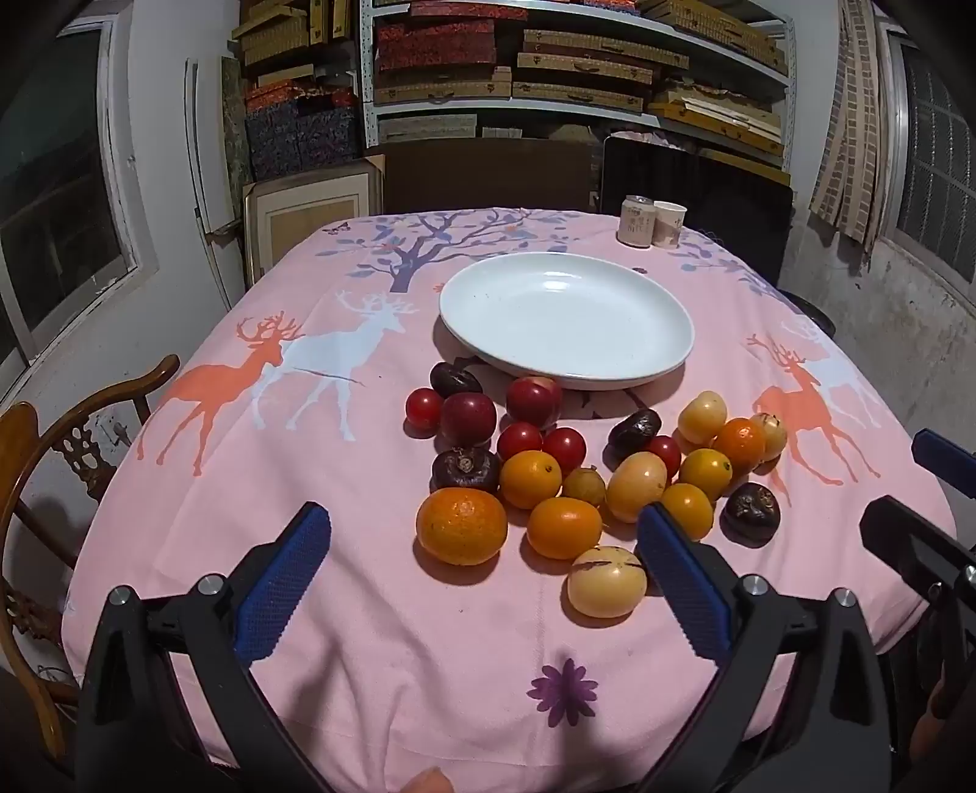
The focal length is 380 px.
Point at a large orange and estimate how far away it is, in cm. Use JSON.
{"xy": [462, 524], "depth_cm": 17.2}
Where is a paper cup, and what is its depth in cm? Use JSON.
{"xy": [669, 218], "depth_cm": 57.0}
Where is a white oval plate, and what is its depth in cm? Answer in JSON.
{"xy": [587, 323], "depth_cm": 37.8}
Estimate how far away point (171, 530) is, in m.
0.18
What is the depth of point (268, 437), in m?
0.26
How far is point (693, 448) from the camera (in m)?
0.25
